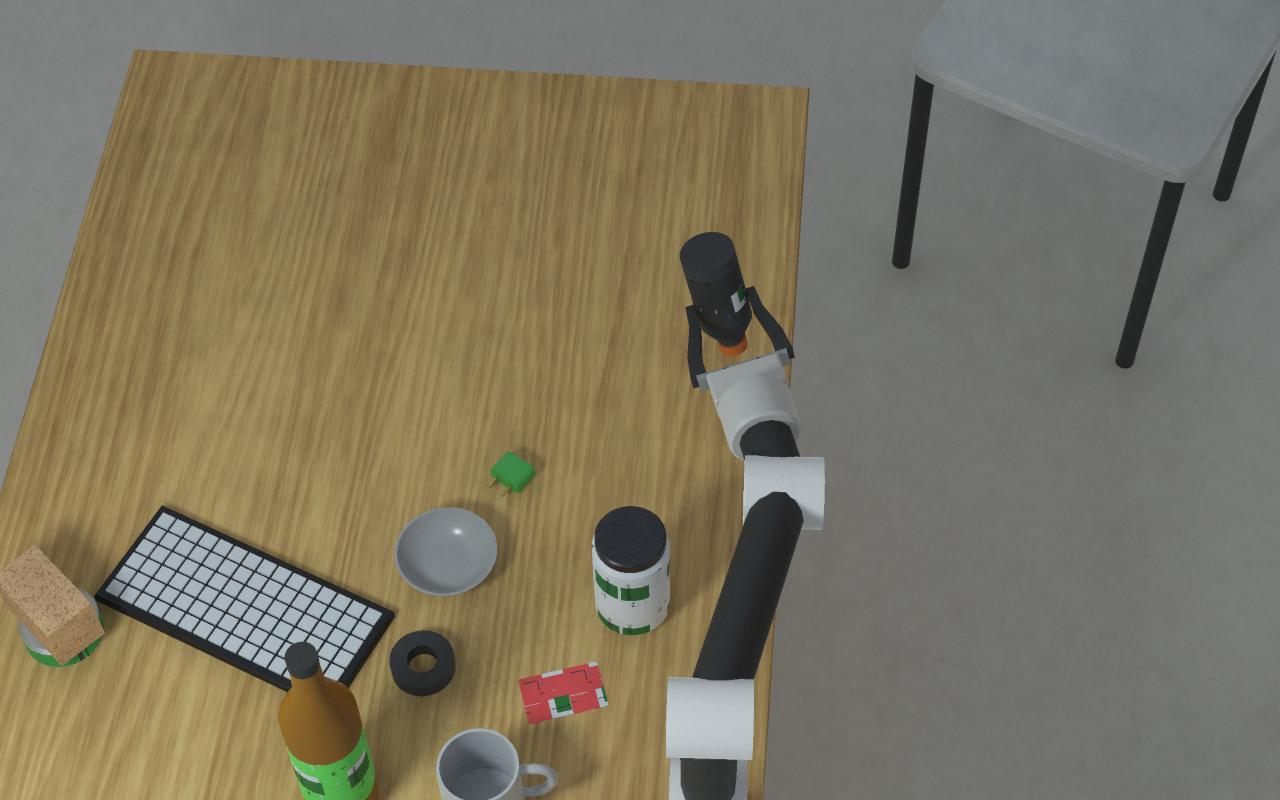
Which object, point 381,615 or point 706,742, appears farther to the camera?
point 381,615

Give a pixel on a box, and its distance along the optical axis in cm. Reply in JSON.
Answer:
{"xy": [49, 605], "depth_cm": 228.9}

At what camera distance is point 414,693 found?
233.2 centimetres

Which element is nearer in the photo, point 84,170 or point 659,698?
point 659,698

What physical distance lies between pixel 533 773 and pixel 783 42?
1.863 m

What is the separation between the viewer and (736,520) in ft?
8.050

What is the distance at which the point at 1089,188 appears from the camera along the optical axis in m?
3.558

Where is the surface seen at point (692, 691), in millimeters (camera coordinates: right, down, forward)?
(45, 248, 1884)

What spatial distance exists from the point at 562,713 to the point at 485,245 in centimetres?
63.8

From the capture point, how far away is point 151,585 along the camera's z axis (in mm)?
2398

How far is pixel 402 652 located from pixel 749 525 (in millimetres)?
496

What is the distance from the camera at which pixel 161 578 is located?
7.883ft

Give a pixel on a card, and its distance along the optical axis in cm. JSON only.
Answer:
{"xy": [563, 692], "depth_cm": 233.5}

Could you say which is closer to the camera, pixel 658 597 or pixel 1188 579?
pixel 658 597

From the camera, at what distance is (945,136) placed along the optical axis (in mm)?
3625

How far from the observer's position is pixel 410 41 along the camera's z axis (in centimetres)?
376.5

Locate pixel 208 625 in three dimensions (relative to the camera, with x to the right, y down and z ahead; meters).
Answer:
(-0.461, 0.241, 2.369)

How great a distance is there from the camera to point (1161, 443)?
3.276 m

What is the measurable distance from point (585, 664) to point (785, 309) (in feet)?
1.718
